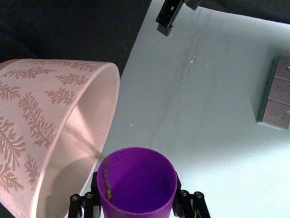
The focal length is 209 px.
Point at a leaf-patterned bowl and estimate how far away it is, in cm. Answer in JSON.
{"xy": [14, 112], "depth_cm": 11.5}
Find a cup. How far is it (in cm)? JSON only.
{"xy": [137, 184], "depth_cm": 16.5}
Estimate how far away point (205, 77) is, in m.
0.810
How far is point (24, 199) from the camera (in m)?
0.106
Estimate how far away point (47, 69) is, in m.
0.132
